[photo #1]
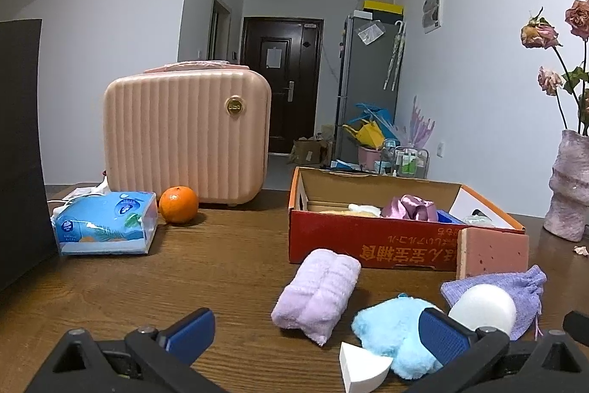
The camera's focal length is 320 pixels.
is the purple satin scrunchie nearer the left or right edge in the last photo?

right

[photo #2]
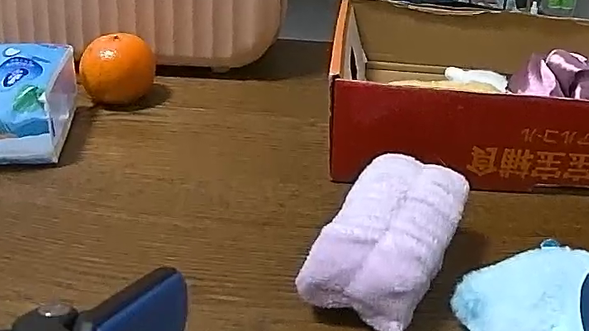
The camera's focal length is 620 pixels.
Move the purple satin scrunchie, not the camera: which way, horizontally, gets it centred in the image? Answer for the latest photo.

left

